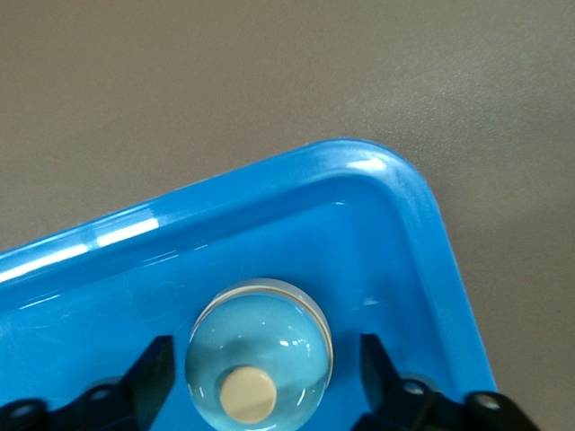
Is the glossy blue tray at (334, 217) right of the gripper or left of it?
right
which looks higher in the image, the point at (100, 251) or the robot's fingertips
the point at (100, 251)
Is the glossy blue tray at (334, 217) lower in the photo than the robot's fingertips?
no
